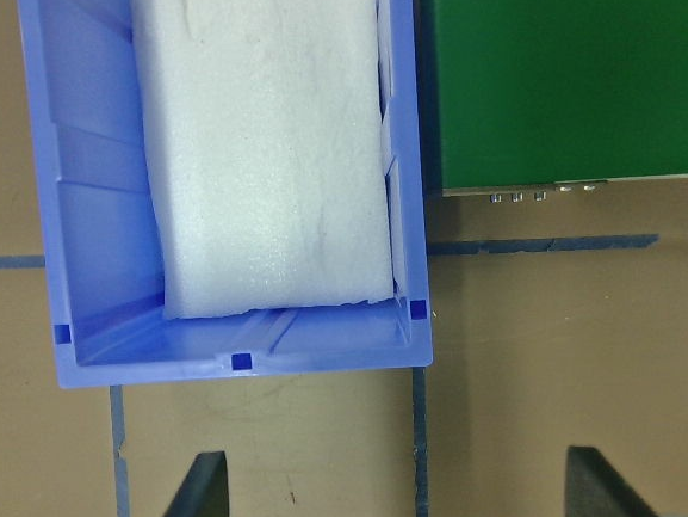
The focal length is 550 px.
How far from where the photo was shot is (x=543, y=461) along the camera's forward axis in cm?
43.9

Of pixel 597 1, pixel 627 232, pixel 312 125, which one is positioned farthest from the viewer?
pixel 627 232

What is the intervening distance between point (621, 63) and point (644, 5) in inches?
1.49

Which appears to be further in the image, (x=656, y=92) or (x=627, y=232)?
(x=627, y=232)

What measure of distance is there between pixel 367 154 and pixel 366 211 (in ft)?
0.134

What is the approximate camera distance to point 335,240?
15.82 inches

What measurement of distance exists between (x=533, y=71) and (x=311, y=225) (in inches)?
7.04

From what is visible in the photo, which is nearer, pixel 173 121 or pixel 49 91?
pixel 49 91

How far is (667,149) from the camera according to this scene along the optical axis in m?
0.345

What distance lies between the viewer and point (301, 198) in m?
0.401

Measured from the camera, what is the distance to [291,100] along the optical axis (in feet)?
1.303

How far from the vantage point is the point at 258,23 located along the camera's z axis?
395 mm

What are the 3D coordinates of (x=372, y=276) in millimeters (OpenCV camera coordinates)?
(21, 13, 403)

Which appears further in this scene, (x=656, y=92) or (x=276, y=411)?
(x=276, y=411)

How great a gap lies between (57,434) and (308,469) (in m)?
0.207

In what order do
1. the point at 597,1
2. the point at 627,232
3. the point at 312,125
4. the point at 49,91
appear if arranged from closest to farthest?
the point at 49,91 → the point at 597,1 → the point at 312,125 → the point at 627,232

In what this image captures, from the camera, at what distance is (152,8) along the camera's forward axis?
15.57 inches

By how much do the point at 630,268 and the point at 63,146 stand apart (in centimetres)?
40.1

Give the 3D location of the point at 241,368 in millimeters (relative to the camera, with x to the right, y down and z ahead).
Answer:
(-56, 60, 301)

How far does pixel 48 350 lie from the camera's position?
44.8cm

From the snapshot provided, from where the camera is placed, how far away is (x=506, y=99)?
349 mm

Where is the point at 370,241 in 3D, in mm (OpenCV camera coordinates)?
(19, -12, 401)

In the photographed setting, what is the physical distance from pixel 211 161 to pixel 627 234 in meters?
0.320
